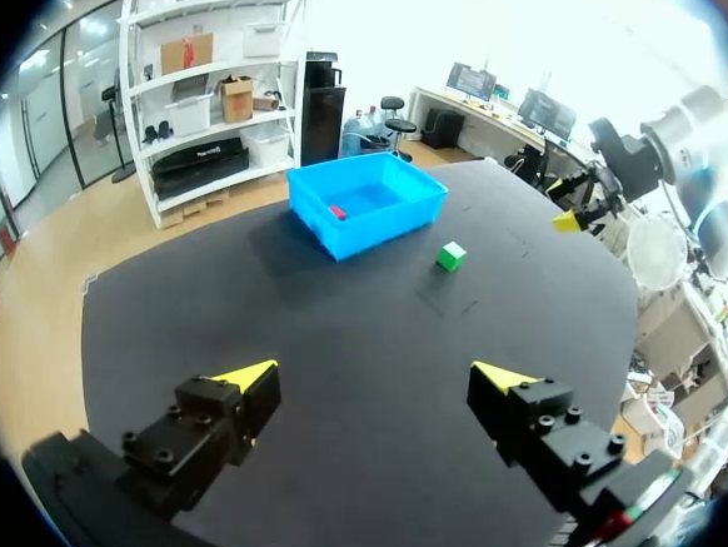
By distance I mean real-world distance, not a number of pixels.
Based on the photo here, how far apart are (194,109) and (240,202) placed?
73.4 centimetres

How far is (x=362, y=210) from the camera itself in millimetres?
459

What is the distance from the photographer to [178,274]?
320 millimetres

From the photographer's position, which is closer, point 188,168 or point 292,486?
point 292,486

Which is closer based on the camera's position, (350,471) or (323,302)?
(350,471)

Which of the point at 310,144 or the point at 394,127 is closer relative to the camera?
the point at 310,144

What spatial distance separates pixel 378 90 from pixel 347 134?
0.64 m

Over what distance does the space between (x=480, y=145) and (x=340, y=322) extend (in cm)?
309.1

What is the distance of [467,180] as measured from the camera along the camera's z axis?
637 millimetres

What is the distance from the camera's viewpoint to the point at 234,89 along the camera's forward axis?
1.07m

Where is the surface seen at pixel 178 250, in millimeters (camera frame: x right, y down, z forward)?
(-303, -35, 350)

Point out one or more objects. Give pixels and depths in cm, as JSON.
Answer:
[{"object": "blue box", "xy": [374, 229], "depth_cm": 37.4}, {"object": "green cube", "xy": [452, 255], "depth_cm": 37.6}]

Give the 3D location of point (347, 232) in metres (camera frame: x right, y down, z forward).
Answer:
(-0.022, -0.054, 0.342)

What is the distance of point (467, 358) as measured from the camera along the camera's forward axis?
0.29 metres

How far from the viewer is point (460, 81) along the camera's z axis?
86.31 inches

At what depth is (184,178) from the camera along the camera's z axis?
1332mm

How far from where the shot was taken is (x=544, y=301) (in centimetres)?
37.3

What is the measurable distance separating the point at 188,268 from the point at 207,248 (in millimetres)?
47
